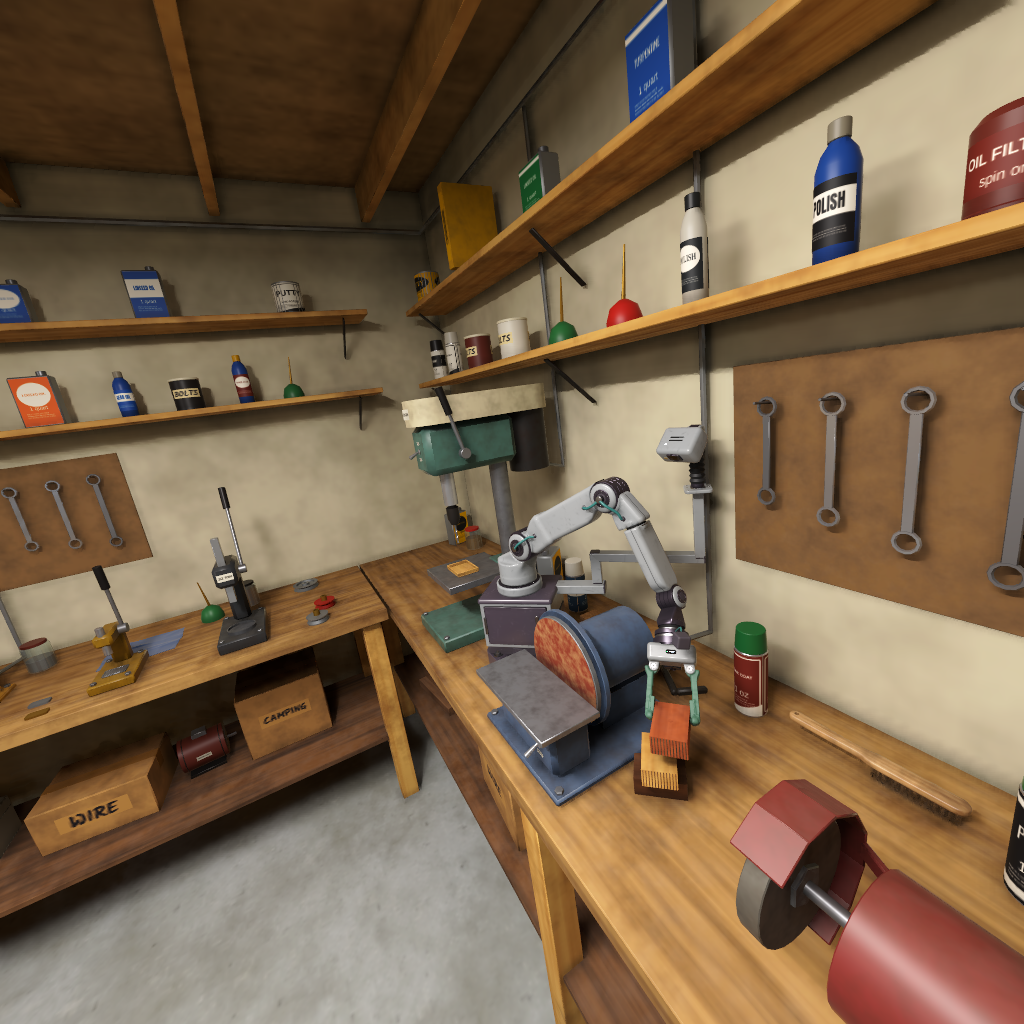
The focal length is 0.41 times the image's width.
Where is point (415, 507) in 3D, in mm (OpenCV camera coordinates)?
(-514, -24, 2403)

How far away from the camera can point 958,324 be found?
2.139 feet

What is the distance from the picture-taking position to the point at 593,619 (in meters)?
1.001

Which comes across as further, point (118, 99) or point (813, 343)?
point (118, 99)

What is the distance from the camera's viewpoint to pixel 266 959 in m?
1.426

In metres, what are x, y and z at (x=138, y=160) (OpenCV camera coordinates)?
(-1.346, -1.267, 1.627)

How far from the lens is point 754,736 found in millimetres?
908

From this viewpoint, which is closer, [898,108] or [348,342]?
[898,108]

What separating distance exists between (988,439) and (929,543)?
17.9cm

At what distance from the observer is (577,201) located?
107.9 cm

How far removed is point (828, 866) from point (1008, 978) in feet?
0.573

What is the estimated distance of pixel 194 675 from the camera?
146.9cm

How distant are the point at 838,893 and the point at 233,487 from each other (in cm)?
225.0

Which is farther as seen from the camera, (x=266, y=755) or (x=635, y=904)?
(x=266, y=755)

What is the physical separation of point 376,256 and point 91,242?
1.042 metres

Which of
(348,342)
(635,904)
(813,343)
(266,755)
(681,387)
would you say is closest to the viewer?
(635,904)

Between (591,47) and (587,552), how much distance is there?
1382mm

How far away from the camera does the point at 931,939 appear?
1.217 ft

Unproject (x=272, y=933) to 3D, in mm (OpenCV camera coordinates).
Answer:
(-795, 1399, 1497)

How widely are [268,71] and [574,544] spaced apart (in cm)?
172.6

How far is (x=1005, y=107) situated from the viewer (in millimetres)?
468

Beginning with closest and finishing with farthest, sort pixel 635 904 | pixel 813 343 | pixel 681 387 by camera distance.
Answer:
pixel 635 904 → pixel 813 343 → pixel 681 387

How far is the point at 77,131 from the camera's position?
1.439 m
